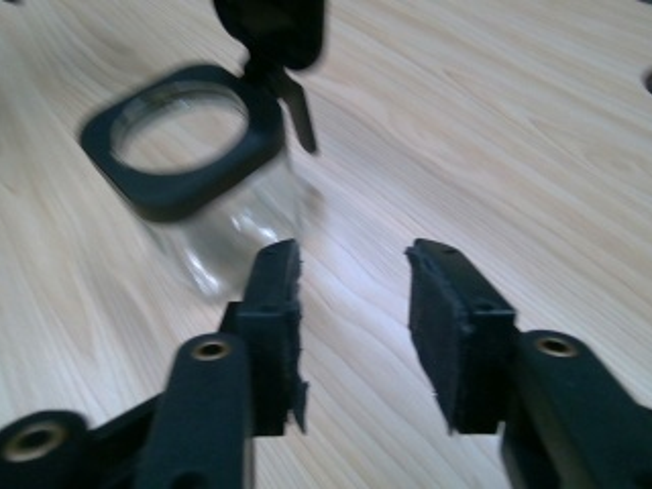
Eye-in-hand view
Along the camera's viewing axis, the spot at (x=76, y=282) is 24.2 cm out.
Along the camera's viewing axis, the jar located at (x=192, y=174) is 16.3 cm out.
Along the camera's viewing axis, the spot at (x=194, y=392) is 6.0 cm out.
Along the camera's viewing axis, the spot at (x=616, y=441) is 5.1 cm out.
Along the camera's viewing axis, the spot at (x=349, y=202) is 26.4 cm out.
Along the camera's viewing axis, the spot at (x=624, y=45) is 33.7 cm out.
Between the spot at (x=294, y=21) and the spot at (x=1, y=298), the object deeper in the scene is the spot at (x=1, y=298).
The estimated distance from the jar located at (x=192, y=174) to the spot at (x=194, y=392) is 11.7 cm.
